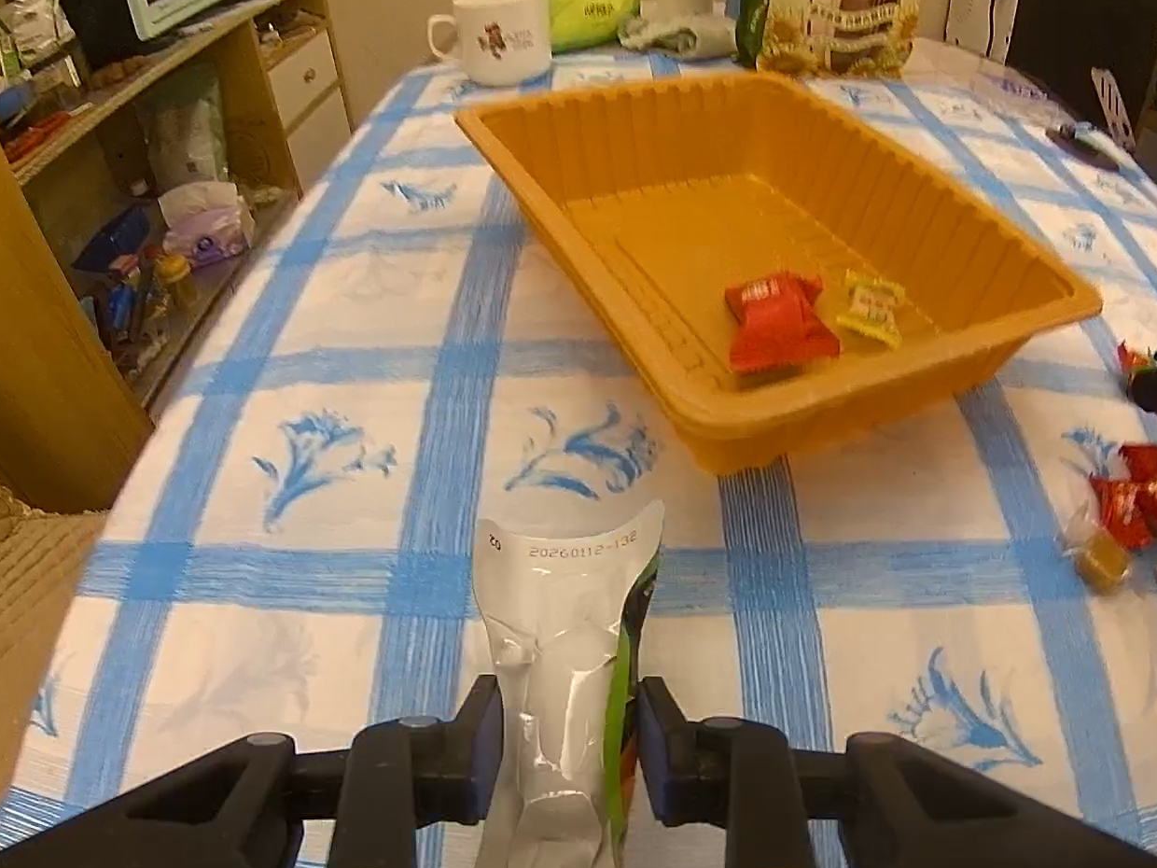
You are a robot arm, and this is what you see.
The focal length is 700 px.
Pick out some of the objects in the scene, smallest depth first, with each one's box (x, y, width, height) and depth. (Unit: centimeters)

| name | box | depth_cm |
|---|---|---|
| amber wrapped candy | [1074, 526, 57, 68] | 21.3 |
| red wrapped candy | [1089, 475, 63, 76] | 22.0 |
| red wrapped candy | [725, 271, 117, 102] | 27.2 |
| yellow wrapped candy | [834, 271, 72, 78] | 29.7 |
| orange plastic tray | [457, 73, 645, 399] | 37.9 |

